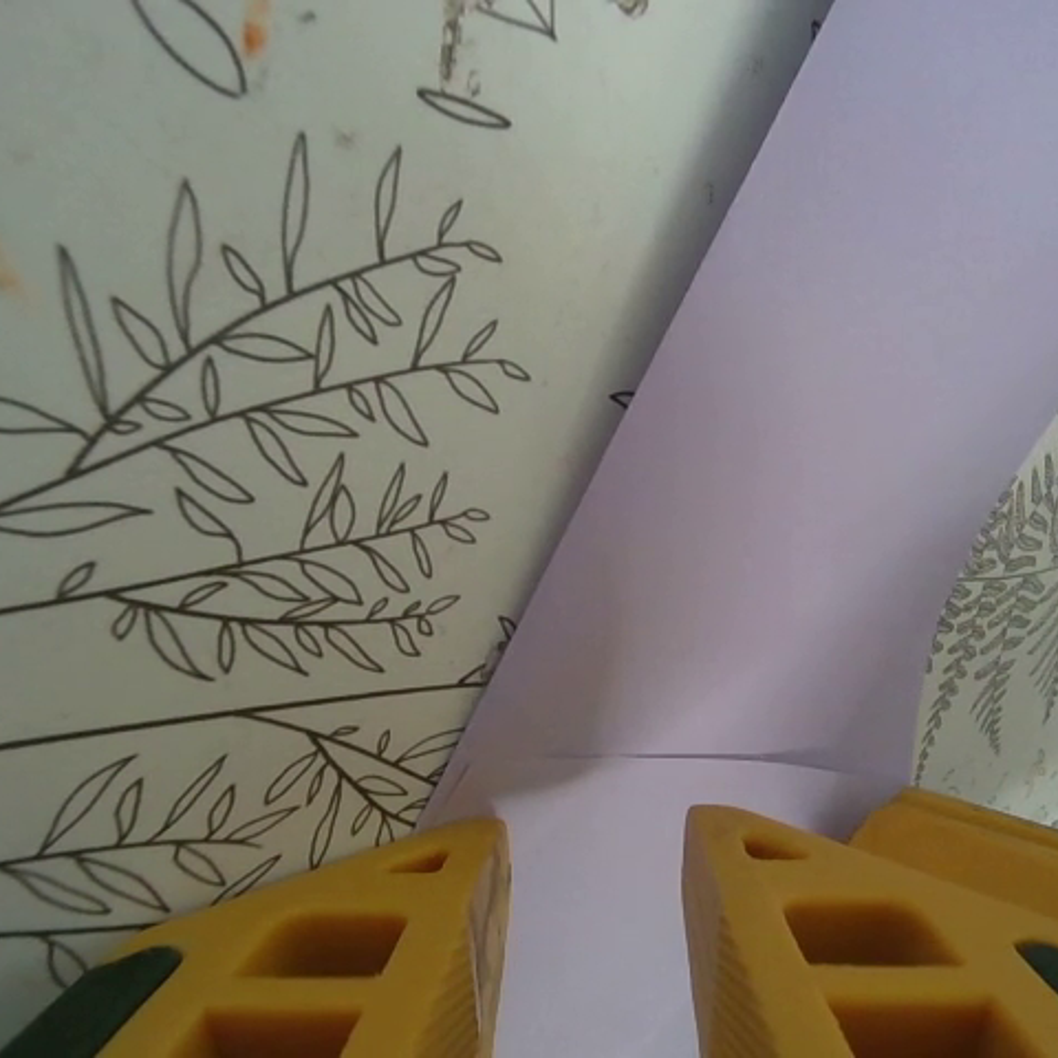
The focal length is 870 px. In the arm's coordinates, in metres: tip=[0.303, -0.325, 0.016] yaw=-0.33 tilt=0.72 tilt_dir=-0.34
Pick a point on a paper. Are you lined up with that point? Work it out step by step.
Paper: at (596, 981)
Spot straight below the gripper: (551, 817)
Gap right in the image ≈ 0.006 m
Gap up in the image ≈ -0.034 m
Image right, in the arm's axes = (cos(yaw), sin(yaw)) = (cos(-0.33), sin(-0.33)) = (0.946, -0.324)
Image up, in the arm's axes = (-sin(yaw), cos(yaw)) = (0.324, 0.946)
Move = gap right · image right + gap up · image up = 0.006 · (0.946, -0.324) + (-0.034) · (0.324, 0.946) = (-0.005, -0.034) m
Target = tip + move = (0.303, -0.325) + (-0.005, -0.034) = (0.298, -0.359) m
Distance to move = √((-0.005)² + (-0.034)²) = 0.034 m
Lined up (within 0.02 m)? 0.034 ≥ 0.02, so no
